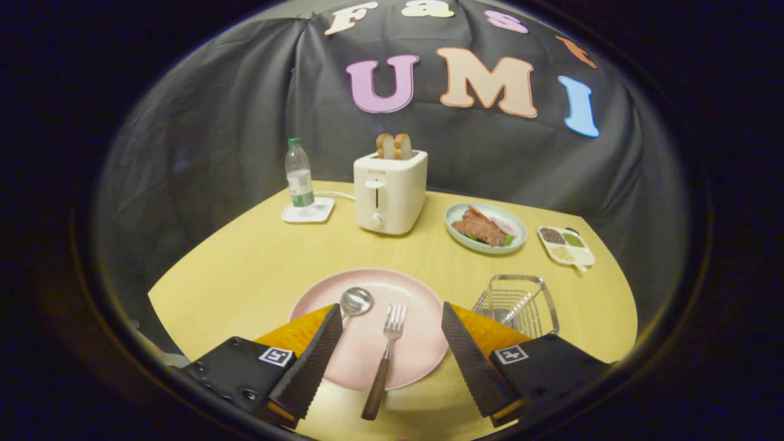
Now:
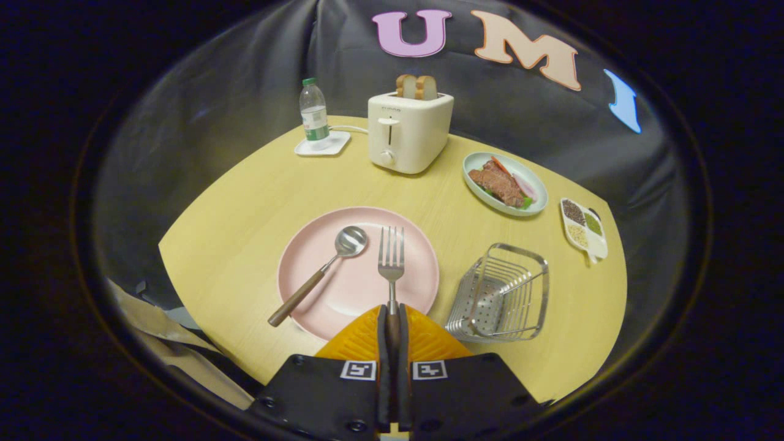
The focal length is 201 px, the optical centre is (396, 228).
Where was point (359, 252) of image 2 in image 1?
[366, 310]
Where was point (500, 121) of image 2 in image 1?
[469, 170]
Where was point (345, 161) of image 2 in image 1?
[333, 228]
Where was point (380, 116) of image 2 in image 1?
[366, 180]
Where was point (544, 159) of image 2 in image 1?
[514, 196]
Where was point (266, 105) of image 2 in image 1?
[249, 167]
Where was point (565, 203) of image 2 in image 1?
[542, 231]
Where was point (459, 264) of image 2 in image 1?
[462, 306]
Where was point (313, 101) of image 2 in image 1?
[298, 165]
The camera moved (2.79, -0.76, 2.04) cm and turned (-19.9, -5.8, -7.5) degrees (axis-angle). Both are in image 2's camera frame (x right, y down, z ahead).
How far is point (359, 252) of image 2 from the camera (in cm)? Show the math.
In image 1: (366, 310)
Lens distortion: too large to triangulate
Estimated depth ≈ 28.7 cm
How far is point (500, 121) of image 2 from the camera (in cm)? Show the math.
In image 1: (469, 170)
Lens distortion: too large to triangulate
Estimated depth ≈ 49.1 cm
